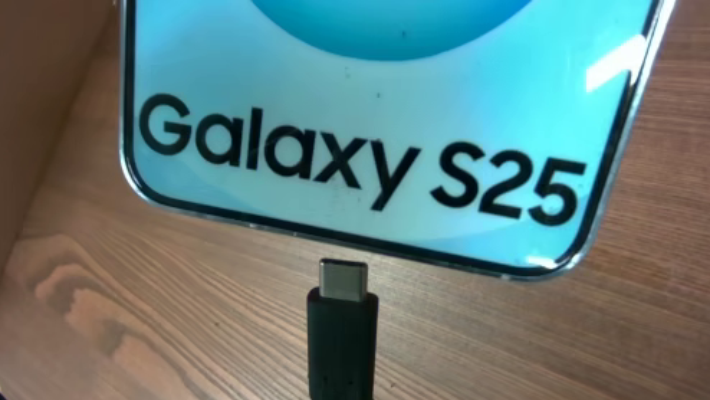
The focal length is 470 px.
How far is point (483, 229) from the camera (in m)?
0.064
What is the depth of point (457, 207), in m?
0.064
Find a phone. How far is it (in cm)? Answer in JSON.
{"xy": [400, 128], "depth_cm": 6.4}
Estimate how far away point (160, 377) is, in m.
0.500
